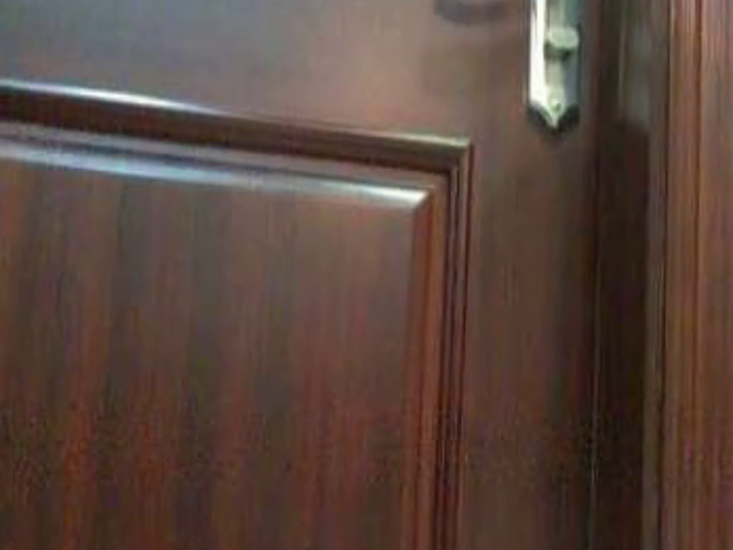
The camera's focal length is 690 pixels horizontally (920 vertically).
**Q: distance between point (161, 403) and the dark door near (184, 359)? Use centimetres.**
3.1

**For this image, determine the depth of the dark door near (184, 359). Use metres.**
0.555

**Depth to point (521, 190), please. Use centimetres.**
58.3

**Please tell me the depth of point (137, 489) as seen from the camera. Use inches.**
21.4

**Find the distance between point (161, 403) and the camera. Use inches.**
21.7

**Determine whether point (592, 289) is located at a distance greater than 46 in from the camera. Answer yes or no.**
No.

